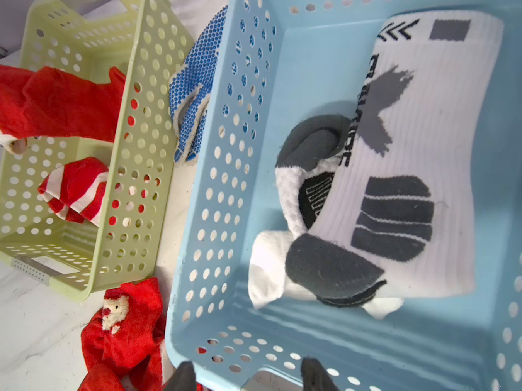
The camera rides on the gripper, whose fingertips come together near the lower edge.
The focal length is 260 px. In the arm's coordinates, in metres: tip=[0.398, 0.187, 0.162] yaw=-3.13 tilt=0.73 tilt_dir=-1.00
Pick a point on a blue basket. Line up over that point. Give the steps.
Blue basket: at (220, 200)
Spot straight below the gripper: (319, 312)
Offset right in the image ≈ -0.067 m
Offset up in the image ≈ 0.085 m
Image right, in the arm's axes = (cos(yaw), sin(yaw)) = (cos(-3.13), sin(-3.13)) = (-1.000, -0.012)
Image up, in the arm's axes = (-sin(yaw), cos(yaw)) = (0.012, -1.000)
Move = offset right * image right + offset up * image up = -0.067 * (-1.000, -0.012) + 0.085 * (0.012, -1.000) = (0.068, -0.084) m
Target = tip + move = (0.398, 0.187) + (0.068, -0.084) = (0.466, 0.103) m
Length of the move = sqrt(0.068^2 + (-0.084)^2) = 0.108 m
Lined up to begin with (within 0.02 m)? 0.108 >= 0.02, so no
